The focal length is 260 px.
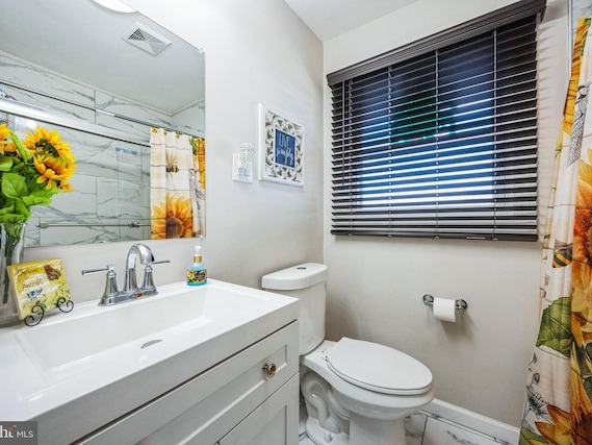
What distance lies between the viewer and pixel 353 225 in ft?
5.65

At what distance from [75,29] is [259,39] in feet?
2.76

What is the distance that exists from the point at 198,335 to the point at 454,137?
5.00 ft

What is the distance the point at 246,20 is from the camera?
1.30 meters

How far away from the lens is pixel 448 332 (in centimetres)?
143

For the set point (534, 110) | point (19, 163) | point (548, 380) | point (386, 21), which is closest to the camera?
point (19, 163)

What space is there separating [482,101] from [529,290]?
37.8 inches

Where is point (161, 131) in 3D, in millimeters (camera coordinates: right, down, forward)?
(-516, -348, 1000)

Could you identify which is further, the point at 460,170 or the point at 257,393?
the point at 460,170

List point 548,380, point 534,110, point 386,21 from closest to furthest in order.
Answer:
point 548,380 → point 534,110 → point 386,21

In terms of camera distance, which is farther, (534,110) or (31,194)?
(534,110)

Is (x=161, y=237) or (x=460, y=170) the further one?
(x=460, y=170)

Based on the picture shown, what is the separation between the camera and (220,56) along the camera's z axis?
118cm

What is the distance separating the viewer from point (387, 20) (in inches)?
63.0

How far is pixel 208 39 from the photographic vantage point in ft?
3.72

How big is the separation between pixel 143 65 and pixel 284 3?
1045 mm

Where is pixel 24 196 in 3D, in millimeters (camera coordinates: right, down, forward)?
(-687, -66, 661)

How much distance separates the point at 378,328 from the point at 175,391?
1.41 m

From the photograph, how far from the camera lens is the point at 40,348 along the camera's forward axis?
622 millimetres

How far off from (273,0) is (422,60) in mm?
919

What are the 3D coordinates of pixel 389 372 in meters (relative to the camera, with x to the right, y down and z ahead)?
(0.40, 0.64, 1.09)

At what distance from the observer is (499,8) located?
126 cm

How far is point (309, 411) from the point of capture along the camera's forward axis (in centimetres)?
140
